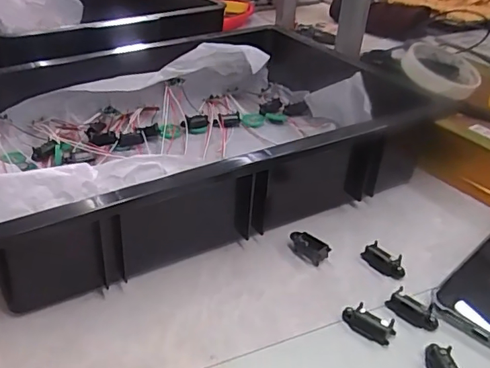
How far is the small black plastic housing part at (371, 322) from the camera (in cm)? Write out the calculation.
Endpoints: (343, 310), (393, 336)
True size: about 4.1 cm
Size in the image = sqrt((393 - 343)^2 + (336 - 310)^2) = 56 px
Focal length: about 500 px
Distance from the camera = focal length * true size / size in the image = 500 * 4.1 / 56 = 36.6 cm
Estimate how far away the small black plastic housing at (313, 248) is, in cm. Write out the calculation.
Endpoints: (289, 234), (327, 258)
True size: about 3.8 cm
Size in the image = sqrt((327 - 289)^2 + (258 - 234)^2) = 45 px
Distance from the camera = focal length * true size / size in the image = 500 * 3.8 / 45 = 42.2 cm
